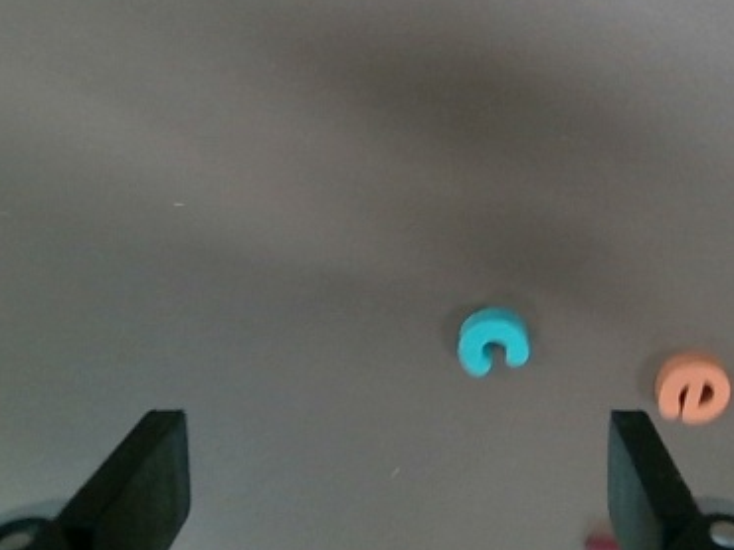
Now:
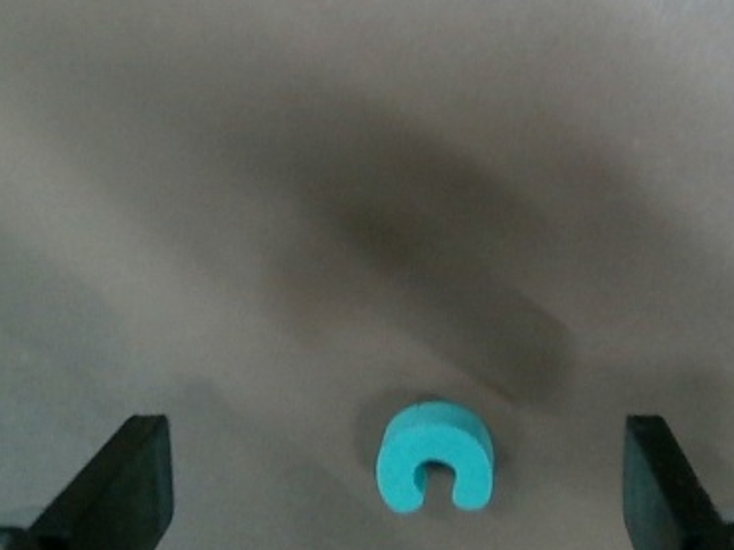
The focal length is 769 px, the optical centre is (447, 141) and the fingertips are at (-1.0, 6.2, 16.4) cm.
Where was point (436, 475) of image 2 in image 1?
[495, 350]
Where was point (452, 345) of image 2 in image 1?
[491, 254]
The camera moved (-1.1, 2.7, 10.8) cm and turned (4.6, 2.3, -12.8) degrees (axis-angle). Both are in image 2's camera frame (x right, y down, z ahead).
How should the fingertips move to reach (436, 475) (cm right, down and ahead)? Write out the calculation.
In image 1: (495, 350)
Lens distortion: small
Without the rotation = (495, 350) rotated by (-4.6, -2.3, 12.8) degrees = (409, 419)
Shift in y = 419 − 475 = -56 px
Pixels from centre = 419 − 141 = 278 px
Depth = (focal length × move down − pixels from centre × move ahead) / shift = (769 × 2.7 − 278 × 10.8) / (-56) = (2076.3 − 3002.4) / (-56) = -926.1 / (-56) = 16.5 cm
Right of the camera = (x − centre x) × depth / focal length = (436 − 447) × 16.5 / 769 = -0.2 cm
Down from the camera = (y − centre y) × depth / focal length = (475 − 141) × 16.5 / 769 = 7.2 cm
From the fingertips = (right, down, depth) − fingertips = (-0.2, 7.2, 16.5) − (-1.0, 6.2, 16.4) = (0.8, 1.0, 0.1) cm
Is that point where the fingertips would close? yes
